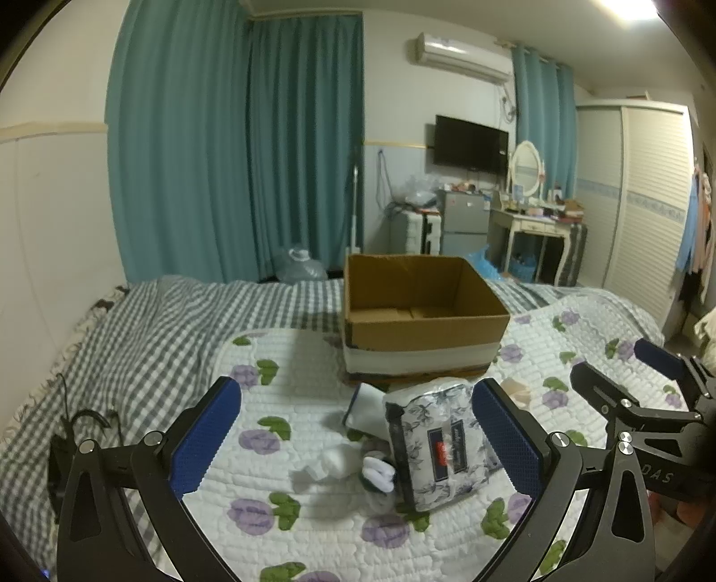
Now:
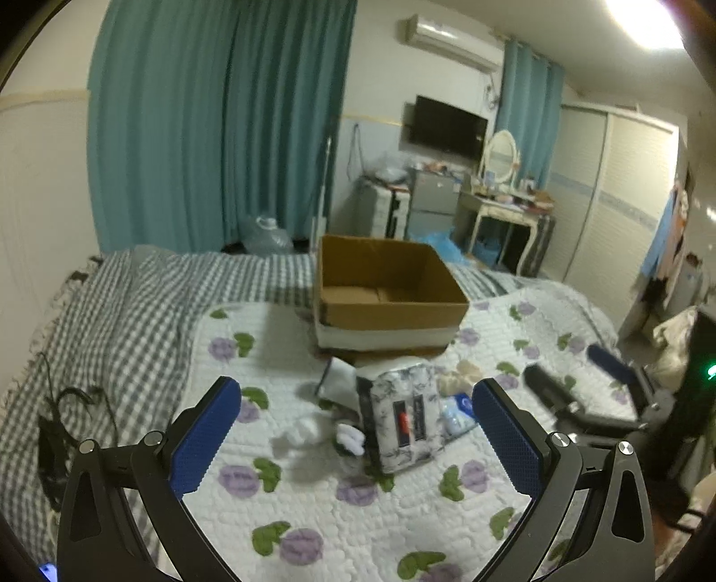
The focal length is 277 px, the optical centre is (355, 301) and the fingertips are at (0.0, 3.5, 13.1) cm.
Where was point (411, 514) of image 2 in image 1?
[447, 556]
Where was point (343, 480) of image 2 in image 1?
[371, 518]
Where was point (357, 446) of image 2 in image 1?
[385, 481]
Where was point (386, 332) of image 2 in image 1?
[421, 353]
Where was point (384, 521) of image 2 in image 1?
[415, 565]
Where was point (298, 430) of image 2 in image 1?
[320, 464]
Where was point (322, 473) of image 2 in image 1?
[347, 511]
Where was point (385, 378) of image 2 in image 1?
[418, 403]
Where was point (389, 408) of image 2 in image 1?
[424, 437]
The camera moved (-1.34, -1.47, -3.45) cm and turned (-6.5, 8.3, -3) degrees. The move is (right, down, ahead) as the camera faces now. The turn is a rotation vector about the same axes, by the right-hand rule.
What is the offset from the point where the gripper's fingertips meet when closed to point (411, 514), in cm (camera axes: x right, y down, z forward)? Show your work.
Same point in image 1: (447, 556)
Lens distortion: too large to triangulate
Estimated depth ≈ 22.4 cm
Right of the camera ≈ 5.9 cm
Down from the camera ≈ 22.6 cm
From the fingertips = (right, down, depth) − fingertips = (5.9, 22.6, 22.4) − (0.0, 3.5, 13.1) = (5.9, 19.1, 9.3) cm
Between the fingers? no
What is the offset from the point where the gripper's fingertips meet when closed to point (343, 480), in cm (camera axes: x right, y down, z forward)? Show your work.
Same point in image 1: (371, 518)
Lens distortion: too large to triangulate
Estimated depth ≈ 26.3 cm
Right of the camera ≈ -1.3 cm
Down from the camera ≈ 20.0 cm
From the fingertips = (right, down, depth) − fingertips = (-1.3, 20.0, 26.3) − (0.0, 3.5, 13.1) = (-1.3, 16.5, 13.2) cm
Between the fingers? no
